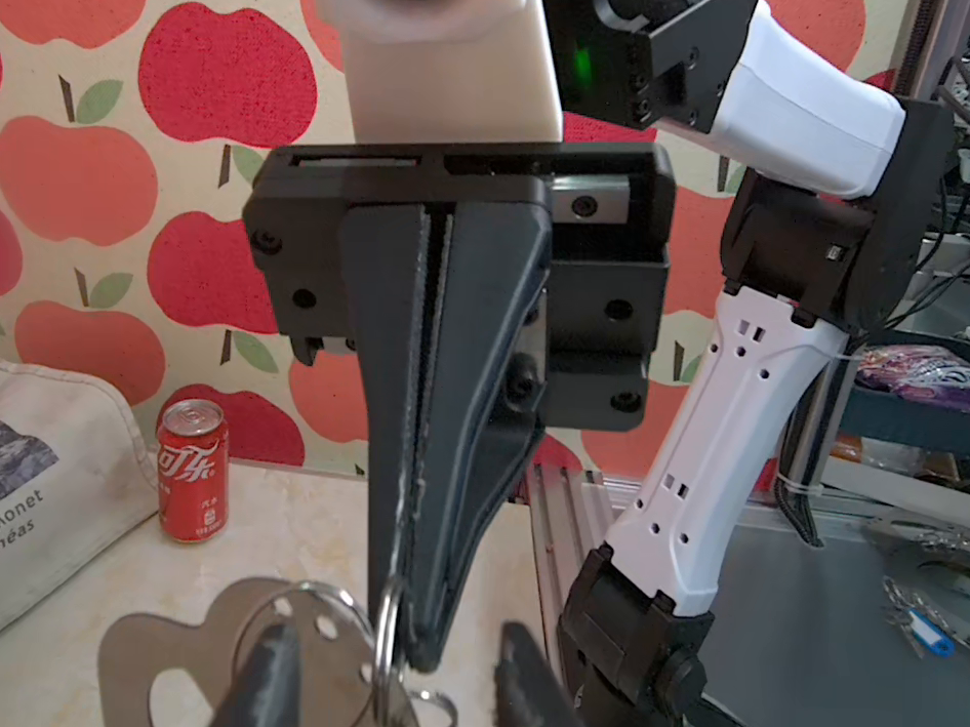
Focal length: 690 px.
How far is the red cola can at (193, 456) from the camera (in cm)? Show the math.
True size ≈ 12.5 cm
Edges: (193, 400), (193, 541)
Size in the image = 541 - 400 = 141 px
Distance from the camera = focal length × true size / size in the image = 690 × 12.5 / 141 = 61.2 cm
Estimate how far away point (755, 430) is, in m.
0.433
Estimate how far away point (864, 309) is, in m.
0.407
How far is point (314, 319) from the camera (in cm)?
18.8
